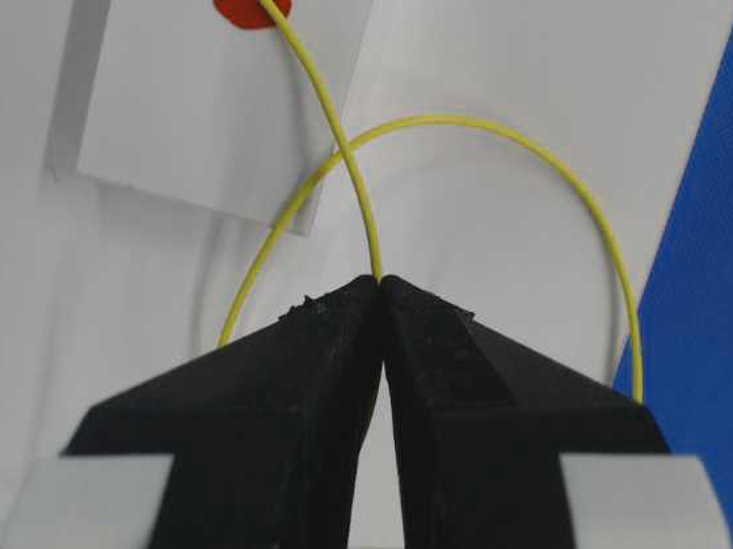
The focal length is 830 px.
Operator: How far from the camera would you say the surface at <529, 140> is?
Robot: The camera is 7.8 in from the surface at <529, 140>.
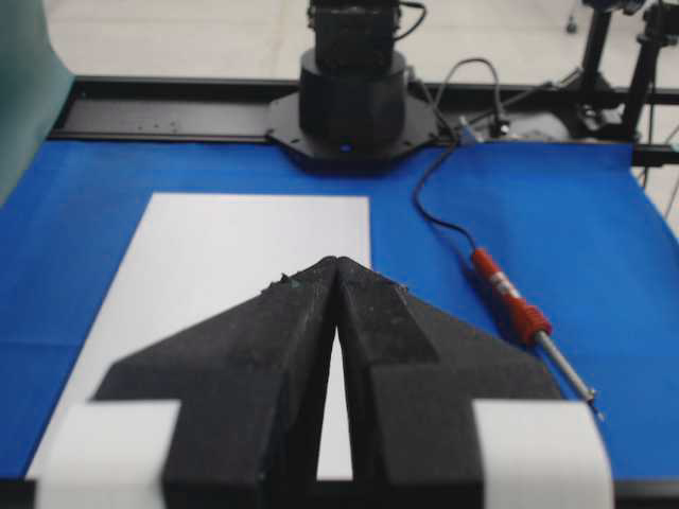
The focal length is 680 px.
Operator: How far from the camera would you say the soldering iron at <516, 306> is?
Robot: The camera is 18.7 in from the soldering iron at <516, 306>.
